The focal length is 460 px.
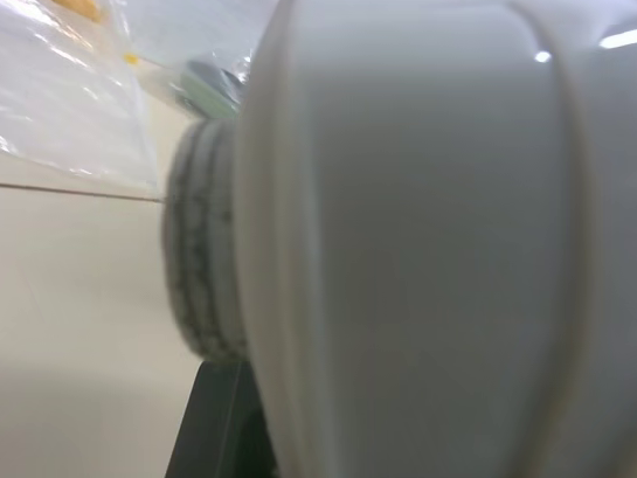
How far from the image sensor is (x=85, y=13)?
0.518 meters

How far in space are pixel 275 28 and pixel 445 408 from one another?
6.1 centimetres

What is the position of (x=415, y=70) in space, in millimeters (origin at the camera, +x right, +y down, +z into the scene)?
(12, -21, 57)

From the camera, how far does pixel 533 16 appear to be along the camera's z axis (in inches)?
2.46

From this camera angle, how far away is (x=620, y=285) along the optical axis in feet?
0.160

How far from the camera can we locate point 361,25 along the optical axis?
0.064m

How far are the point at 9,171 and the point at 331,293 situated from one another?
1.048 feet

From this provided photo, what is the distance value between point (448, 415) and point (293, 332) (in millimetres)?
18

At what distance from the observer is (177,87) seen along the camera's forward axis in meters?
0.582

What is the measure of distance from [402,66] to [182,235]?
0.035 metres

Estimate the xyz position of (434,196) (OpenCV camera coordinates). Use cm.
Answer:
(1.3, -0.5, 5.2)

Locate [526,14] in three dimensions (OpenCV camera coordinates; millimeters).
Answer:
(29, -32, 63)

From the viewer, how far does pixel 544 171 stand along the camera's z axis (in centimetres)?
5.2

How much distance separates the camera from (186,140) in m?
0.076

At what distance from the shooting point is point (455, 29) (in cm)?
6.2

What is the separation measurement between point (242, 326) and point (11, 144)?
1.092 ft

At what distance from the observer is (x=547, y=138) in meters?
0.053
